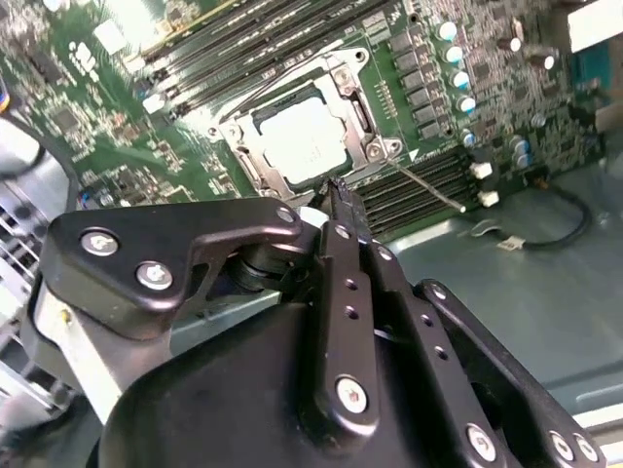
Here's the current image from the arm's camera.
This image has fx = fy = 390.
Input: How much is the distance from pixel (297, 275) to pixel (306, 68)? Measure in inches. Just the number.
Output: 5.4
Input: What's the distance to pixel (306, 68) from the camera position? Measure in inches. Just the number.
Output: 8.3
Input: Pixel (76, 70) — depth? Measure in inches. Just the number.
Output: 8.3
Input: How far is pixel (218, 364) from where the picture was taken? Measure in inches. Just the number.
Output: 2.6
Input: How far does the camera sit from pixel (36, 17)? Measure in inches. Just the number.
Output: 7.8
